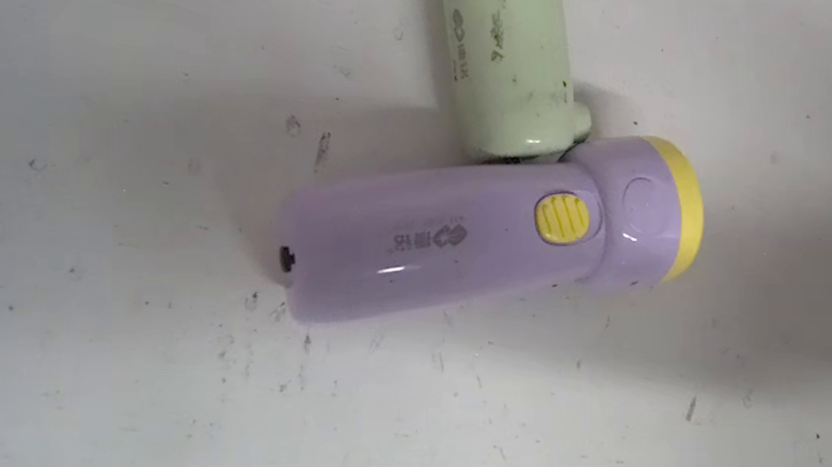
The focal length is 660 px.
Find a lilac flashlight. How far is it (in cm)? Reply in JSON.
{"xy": [413, 240], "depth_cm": 16.4}
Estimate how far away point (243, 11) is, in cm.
19.1
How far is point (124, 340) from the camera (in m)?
0.169
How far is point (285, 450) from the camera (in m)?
0.181
